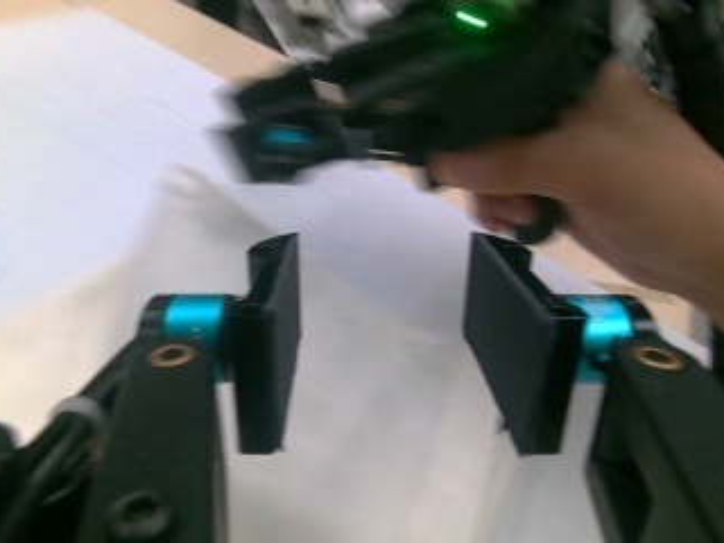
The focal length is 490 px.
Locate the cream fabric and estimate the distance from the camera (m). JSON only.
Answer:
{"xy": [360, 374], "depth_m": 0.215}

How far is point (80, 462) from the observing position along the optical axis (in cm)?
6.1

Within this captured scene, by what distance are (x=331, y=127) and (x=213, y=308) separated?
3.84 inches

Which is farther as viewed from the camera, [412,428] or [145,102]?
[145,102]

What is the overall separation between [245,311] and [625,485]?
0.064 meters

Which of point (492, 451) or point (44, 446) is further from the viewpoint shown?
point (492, 451)

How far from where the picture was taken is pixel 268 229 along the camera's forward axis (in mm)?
261

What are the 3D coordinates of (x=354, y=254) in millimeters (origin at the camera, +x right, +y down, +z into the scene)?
(-5, -9, 265)

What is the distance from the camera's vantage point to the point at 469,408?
21.7cm

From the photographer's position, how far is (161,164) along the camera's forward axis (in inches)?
10.76

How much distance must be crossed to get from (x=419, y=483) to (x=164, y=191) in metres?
0.192

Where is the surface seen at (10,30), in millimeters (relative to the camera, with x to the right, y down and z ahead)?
(-241, -165, 324)

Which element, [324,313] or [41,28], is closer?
[324,313]

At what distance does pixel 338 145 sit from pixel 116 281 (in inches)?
4.74

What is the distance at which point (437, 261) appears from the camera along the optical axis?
0.914 feet

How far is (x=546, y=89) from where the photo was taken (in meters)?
0.155

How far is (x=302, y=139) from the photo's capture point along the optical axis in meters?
0.166

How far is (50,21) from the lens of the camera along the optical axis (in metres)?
0.346
